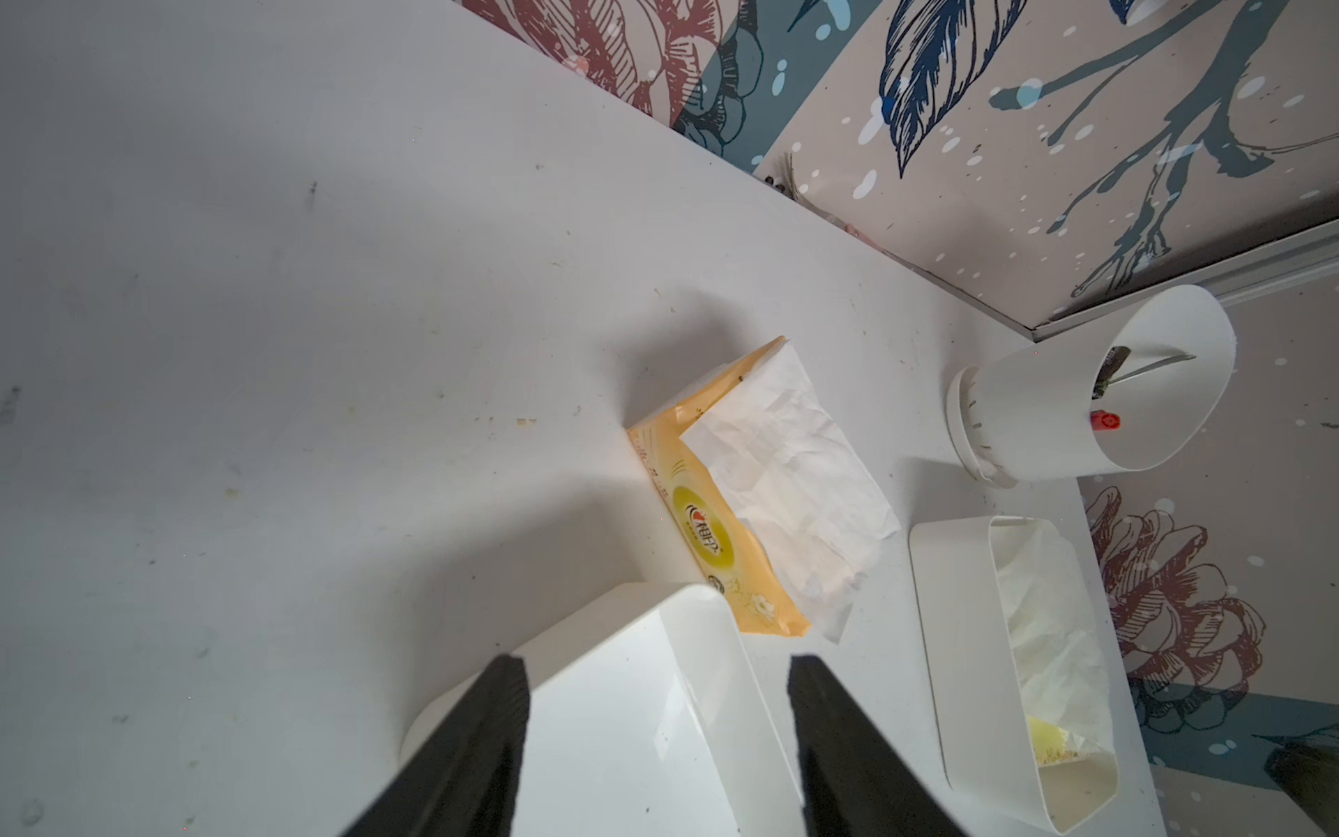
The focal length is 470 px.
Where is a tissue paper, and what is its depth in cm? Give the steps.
Location: (792, 478)
Edge pixels: (733, 387), (863, 577)
Span in pixels = √((863 − 733)² + (577 − 387)²) = 230 px
Real span ≈ 11.6 cm
Distance = focal length × real span ÷ span in pixels = 470 × 11.6 ÷ 230 = 23.7 cm
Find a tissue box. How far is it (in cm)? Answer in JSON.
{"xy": [727, 550], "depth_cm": 23.6}
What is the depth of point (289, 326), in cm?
19.1
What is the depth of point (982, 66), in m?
0.369
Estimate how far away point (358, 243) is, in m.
0.213
